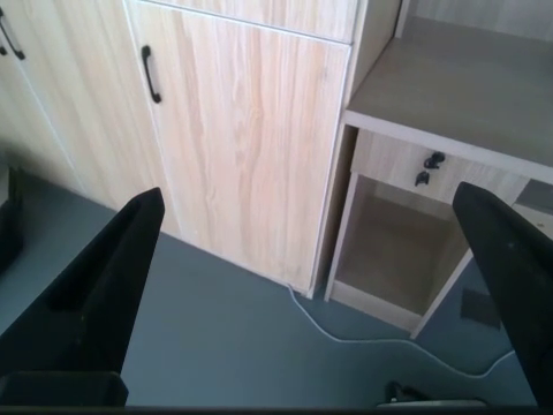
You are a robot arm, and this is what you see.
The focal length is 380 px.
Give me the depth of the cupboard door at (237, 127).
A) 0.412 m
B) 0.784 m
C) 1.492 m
B)
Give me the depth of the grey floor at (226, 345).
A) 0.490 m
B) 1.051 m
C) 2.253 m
B)
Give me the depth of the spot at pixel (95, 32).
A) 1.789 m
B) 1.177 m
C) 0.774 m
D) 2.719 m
C)
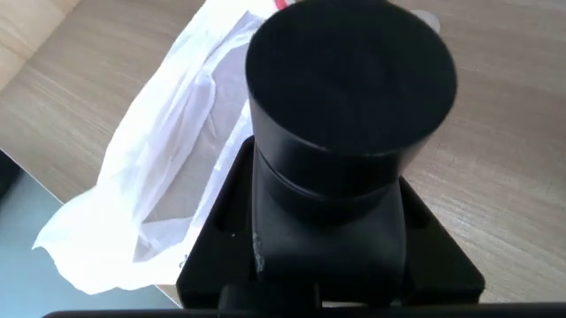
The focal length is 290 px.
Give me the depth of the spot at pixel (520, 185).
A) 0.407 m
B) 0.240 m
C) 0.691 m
B)
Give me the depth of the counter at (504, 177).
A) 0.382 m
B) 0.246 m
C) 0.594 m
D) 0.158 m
B)
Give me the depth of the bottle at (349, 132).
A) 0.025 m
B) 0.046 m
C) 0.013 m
B)
